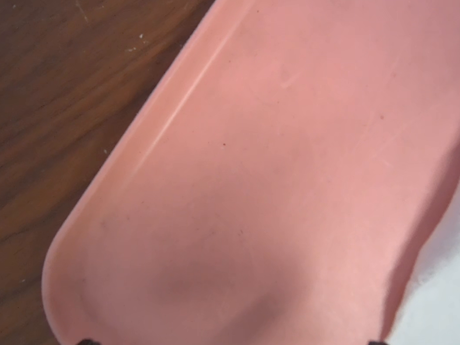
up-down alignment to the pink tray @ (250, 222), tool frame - 8 millimetres up
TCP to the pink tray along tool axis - 42 millimetres
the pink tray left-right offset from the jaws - 9 millimetres right
